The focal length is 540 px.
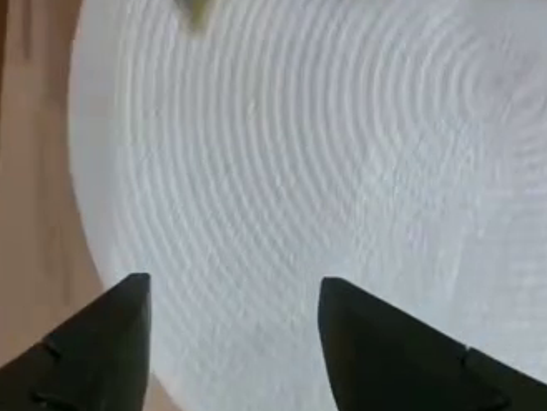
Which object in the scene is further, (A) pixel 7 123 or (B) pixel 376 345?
(A) pixel 7 123

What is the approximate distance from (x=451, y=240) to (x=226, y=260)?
89mm

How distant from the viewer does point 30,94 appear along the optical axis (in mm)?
239

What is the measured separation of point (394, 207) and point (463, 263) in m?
0.034

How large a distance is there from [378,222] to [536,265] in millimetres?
60

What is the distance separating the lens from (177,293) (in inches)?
9.03

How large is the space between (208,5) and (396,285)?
141 millimetres

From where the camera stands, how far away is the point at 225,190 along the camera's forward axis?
0.751 feet

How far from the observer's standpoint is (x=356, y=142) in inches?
8.88

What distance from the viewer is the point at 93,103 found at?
0.771 feet

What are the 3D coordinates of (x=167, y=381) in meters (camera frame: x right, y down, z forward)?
(-0.047, 0.077, 0.230)

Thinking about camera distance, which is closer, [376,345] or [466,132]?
[376,345]

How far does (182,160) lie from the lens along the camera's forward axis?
231mm

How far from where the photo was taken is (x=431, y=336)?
0.275 feet

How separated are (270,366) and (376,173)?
9.1 cm

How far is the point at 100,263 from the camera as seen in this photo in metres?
0.233

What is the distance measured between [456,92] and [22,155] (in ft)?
0.623

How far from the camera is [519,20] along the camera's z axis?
0.222 meters

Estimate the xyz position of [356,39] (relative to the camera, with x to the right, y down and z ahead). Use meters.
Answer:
(0.033, -0.068, 0.226)

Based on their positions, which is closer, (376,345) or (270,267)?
(376,345)

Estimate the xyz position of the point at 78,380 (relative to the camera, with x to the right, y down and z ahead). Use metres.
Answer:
(-0.023, 0.021, 0.061)
